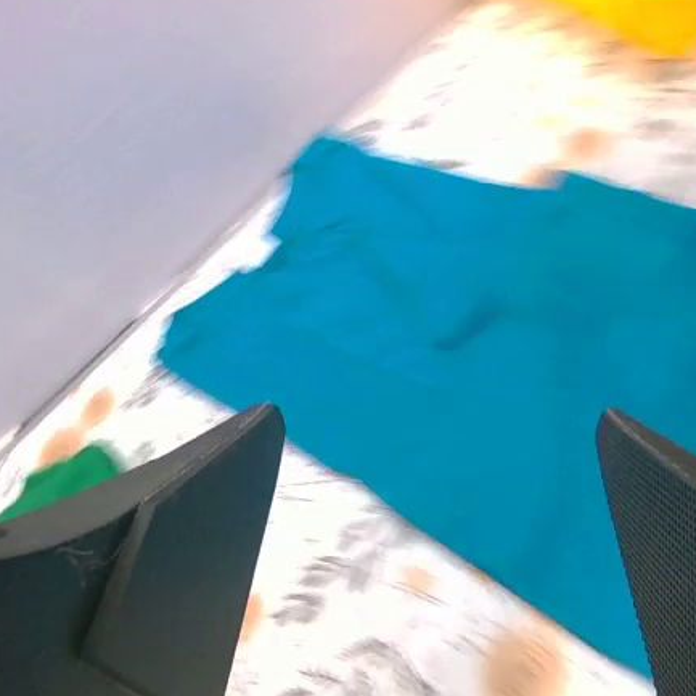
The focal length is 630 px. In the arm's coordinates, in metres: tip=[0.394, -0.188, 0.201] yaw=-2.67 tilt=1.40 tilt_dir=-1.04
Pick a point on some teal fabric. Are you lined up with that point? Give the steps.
Teal fabric: pixel (441, 328)
Where the gripper would land, going straight down: (563, 561)
Error right in the image ≈ -0.061 m
Error up in the image ≈ 0.136 m
Image right, in the arm's axes = (cos(yaw), sin(yaw)) = (cos(-2.67), sin(-2.67)) = (-0.891, -0.454)
Image up, in the arm's axes = (-sin(yaw), cos(yaw)) = (0.454, -0.891)
Move = error right × image right + error up × image up = -0.061 × (-0.891, -0.454) + 0.136 × (0.454, -0.891) = (0.116, -0.093) m
Goal = tip + move = (0.394, -0.188) + (0.116, -0.093) = (0.510, -0.281) m
Distance to move = √(0.116² + (-0.093)²) = 0.149 m
Lined up (within 0.02 m)? 0.149 ≥ 0.02, so no
